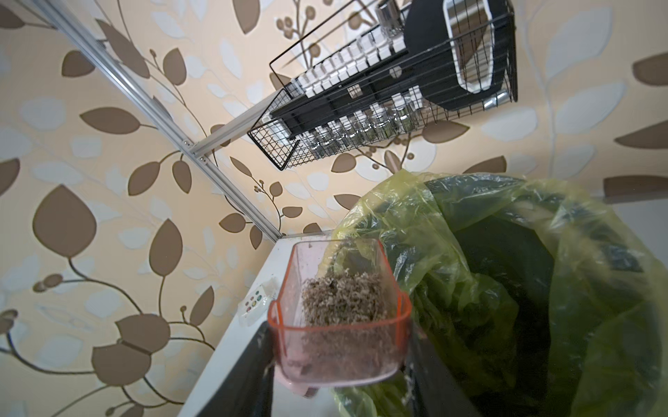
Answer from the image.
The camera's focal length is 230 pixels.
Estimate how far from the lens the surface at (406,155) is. 53.0 centimetres
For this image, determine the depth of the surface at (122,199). 63.7 centimetres
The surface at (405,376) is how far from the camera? 8.4 centimetres
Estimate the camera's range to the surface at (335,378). 9.3 centimetres
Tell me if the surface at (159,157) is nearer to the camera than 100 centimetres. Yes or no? Yes
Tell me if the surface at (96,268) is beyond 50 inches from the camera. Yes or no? No
